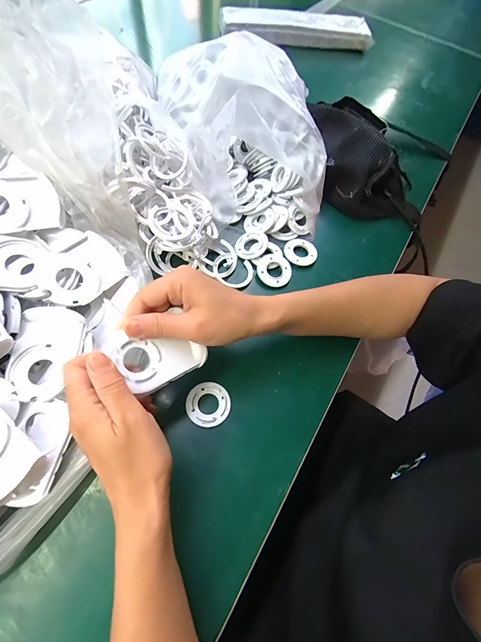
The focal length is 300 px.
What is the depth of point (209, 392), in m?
0.306
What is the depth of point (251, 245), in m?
0.407
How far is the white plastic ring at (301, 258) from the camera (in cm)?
41.6
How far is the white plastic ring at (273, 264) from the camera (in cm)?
39.2
